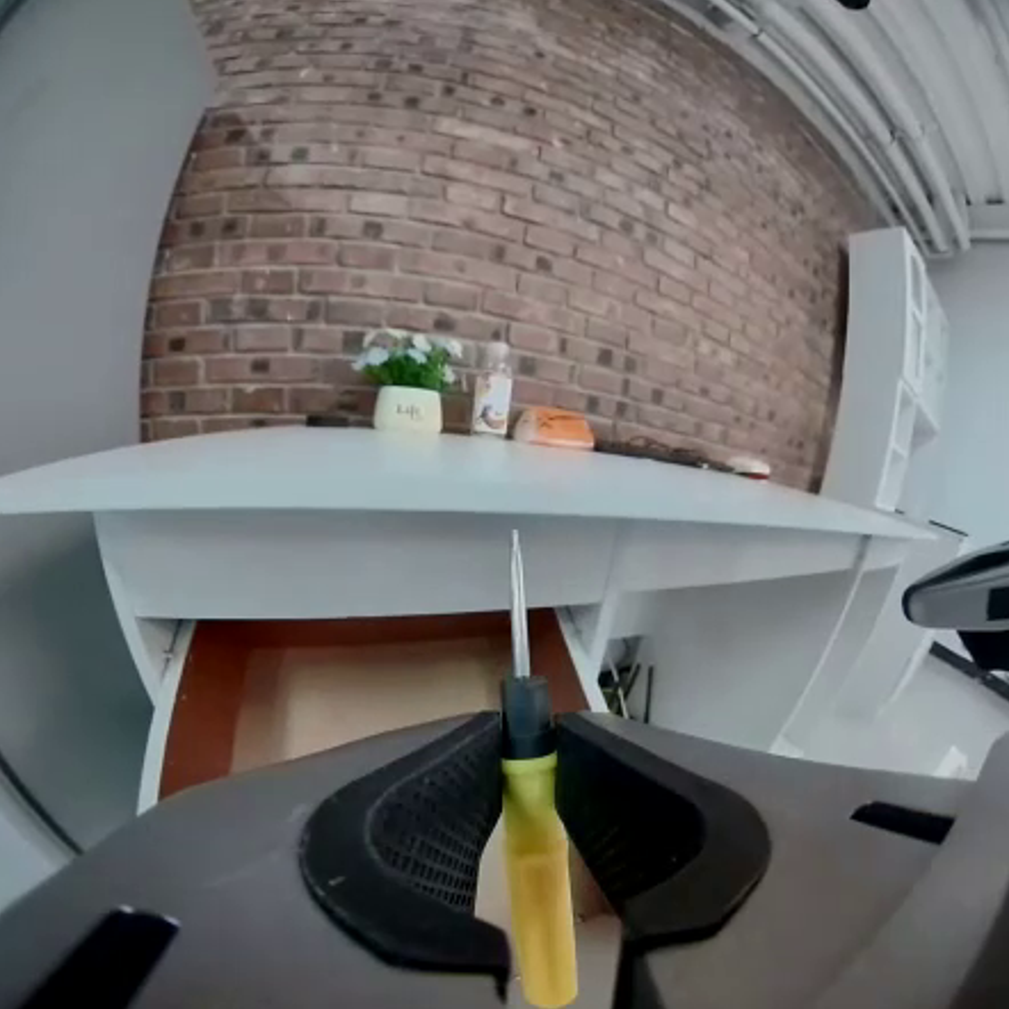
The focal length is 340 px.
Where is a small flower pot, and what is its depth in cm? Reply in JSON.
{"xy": [409, 409], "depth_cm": 56.7}
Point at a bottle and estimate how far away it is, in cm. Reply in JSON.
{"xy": [496, 389], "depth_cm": 60.9}
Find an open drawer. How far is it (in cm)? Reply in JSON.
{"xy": [350, 701], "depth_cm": 27.7}
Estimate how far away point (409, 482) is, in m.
0.114
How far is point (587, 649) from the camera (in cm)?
25.5
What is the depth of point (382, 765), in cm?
6.6
